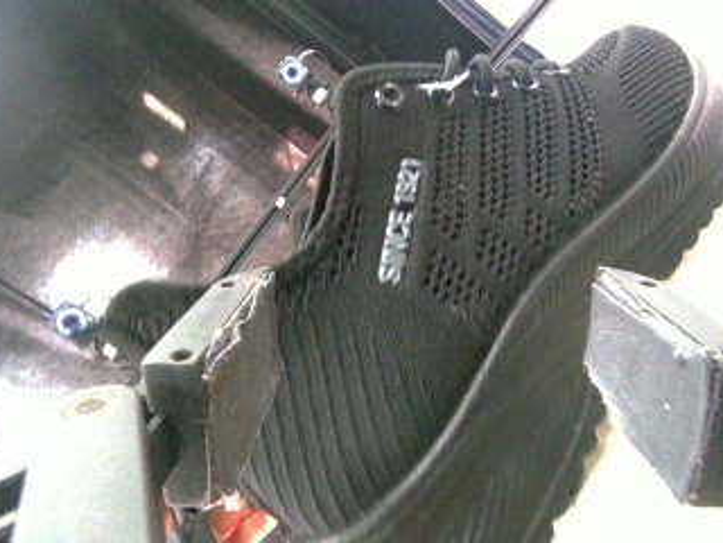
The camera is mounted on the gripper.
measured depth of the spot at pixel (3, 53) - 122.7 cm
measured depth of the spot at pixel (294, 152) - 143.0 cm
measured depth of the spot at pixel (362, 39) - 143.4 cm
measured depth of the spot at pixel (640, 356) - 7.7 cm
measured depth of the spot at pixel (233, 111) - 139.6 cm
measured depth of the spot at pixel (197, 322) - 8.0 cm
